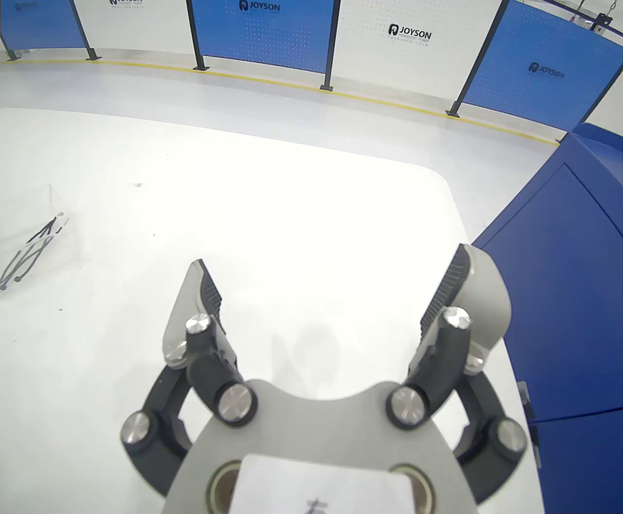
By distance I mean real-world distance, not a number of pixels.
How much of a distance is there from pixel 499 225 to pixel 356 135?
200.9 cm

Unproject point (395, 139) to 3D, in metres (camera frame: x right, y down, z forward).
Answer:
(0.703, -1.002, 2.155)

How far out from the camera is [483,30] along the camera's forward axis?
1.99 meters

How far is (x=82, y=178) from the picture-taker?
1.005 feet

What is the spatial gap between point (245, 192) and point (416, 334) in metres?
0.28

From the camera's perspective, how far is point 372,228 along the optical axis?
1.018 ft

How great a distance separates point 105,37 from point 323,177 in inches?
162.32

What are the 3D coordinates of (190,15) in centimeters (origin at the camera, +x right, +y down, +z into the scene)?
(-139.4, -244.5, 220.2)

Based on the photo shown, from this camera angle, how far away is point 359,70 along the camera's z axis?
2447 mm

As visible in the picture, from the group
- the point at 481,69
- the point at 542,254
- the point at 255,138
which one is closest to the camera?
the point at 542,254

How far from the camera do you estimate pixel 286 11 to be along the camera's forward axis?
2.12 metres

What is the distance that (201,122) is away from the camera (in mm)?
1919

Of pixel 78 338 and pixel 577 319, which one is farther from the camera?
pixel 577 319

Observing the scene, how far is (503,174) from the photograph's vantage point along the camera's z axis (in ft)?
6.59

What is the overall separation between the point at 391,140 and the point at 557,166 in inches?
81.61

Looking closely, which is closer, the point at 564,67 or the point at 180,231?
the point at 180,231

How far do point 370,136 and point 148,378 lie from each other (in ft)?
7.67

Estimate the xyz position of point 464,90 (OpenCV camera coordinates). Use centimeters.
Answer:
(152.7, -167.4, 240.4)

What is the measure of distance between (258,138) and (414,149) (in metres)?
2.03

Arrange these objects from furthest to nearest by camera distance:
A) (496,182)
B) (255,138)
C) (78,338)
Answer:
1. (496,182)
2. (255,138)
3. (78,338)

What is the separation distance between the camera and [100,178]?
310 mm

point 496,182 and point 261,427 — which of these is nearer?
point 261,427

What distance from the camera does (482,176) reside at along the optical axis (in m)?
1.93
